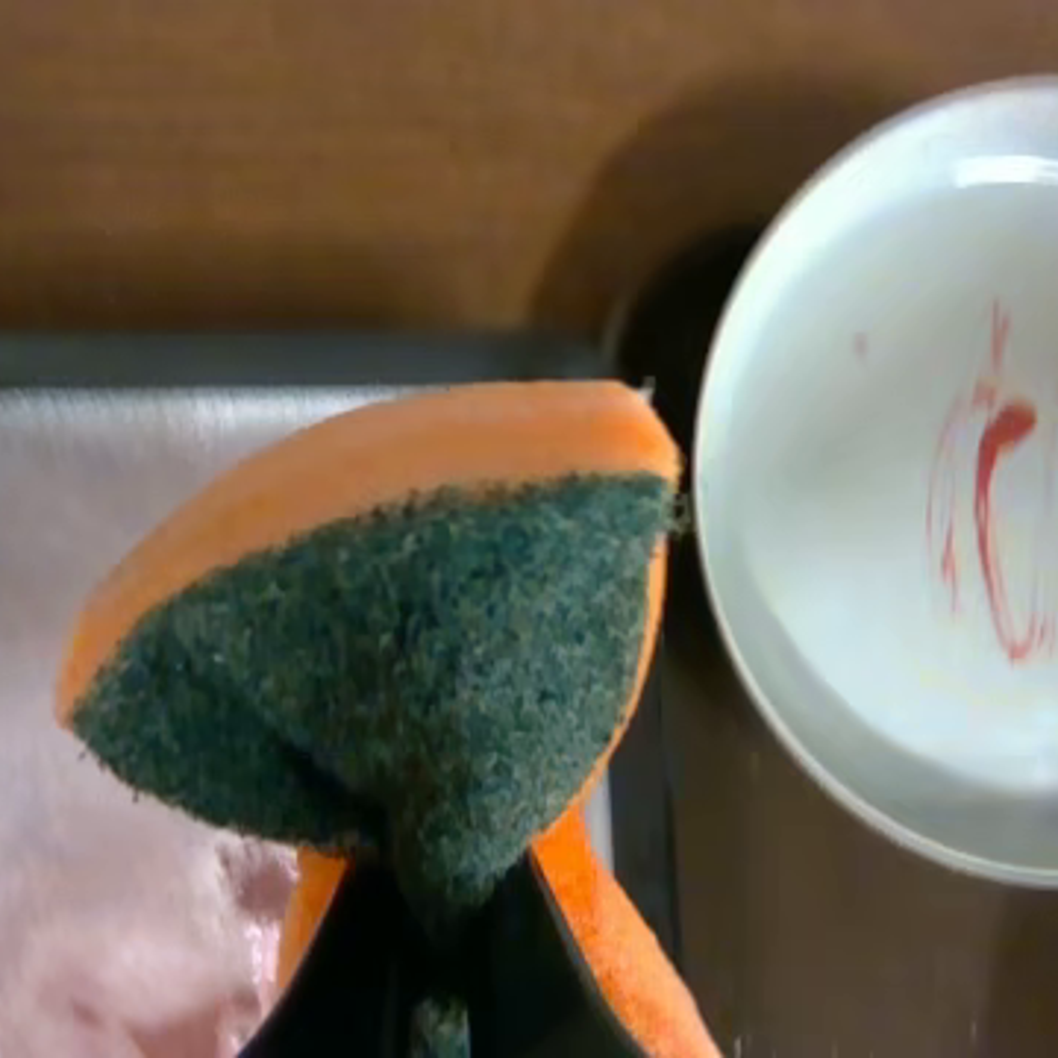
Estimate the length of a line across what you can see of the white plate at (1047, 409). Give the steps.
Real span ≈ 19.6 cm
Opposite edges: (1041, 80), (1041, 883)
Span in pixels = 883 - 80 = 803 px
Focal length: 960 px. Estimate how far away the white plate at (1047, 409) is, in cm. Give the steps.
Distance = focal length * real span / span in pixels = 960 * 19.6 / 803 = 23.4 cm
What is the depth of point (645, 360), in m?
0.253
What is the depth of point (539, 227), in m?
0.257
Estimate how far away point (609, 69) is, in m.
0.267
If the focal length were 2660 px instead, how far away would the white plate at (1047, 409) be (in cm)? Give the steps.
Distance = focal length * real span / span in pixels = 2660 * 19.6 / 803 = 64.9 cm
